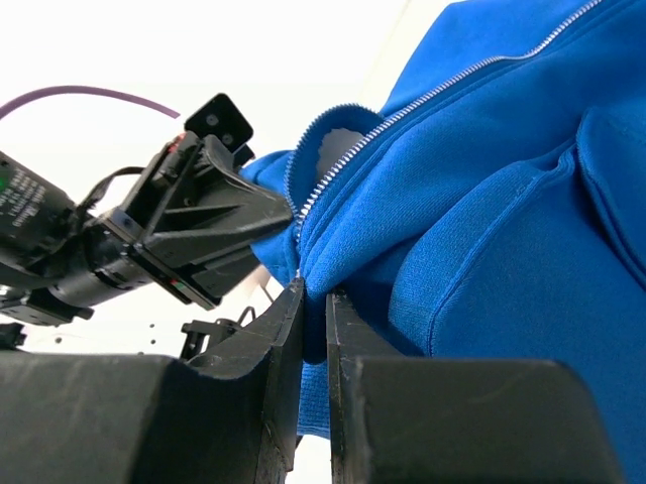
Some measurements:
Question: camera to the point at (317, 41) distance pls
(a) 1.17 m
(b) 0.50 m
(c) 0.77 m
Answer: c

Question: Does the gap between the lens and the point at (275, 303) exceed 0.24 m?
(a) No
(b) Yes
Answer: a

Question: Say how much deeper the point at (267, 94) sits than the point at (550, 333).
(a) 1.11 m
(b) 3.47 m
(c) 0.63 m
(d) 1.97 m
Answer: c

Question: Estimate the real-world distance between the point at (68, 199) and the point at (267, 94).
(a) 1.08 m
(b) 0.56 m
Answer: b

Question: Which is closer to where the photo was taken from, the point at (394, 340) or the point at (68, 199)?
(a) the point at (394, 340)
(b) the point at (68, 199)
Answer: a

